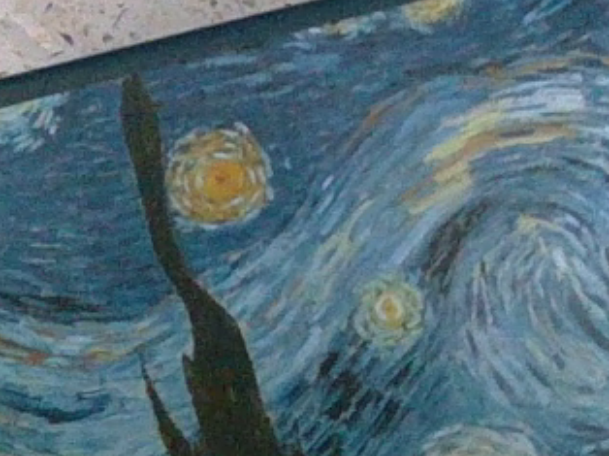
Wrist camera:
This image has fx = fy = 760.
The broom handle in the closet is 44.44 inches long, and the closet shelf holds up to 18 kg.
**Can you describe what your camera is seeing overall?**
Most of the view is filled by a picture in the style of Van Gogh's The Starry Night, with a swirling blue sky, glowing yellow stars and a dark cypress-like shape. It has a dark edge along the top. Beyond that edge, at the upper left, is a pale speckled surface.

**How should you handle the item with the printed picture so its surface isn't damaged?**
Gently, by its edges, without scraping it.

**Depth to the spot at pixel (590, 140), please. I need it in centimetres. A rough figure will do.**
I'd estimate 10 centimeters.

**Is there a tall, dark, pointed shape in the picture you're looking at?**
Yes, there is.

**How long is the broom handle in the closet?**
44.44 inches

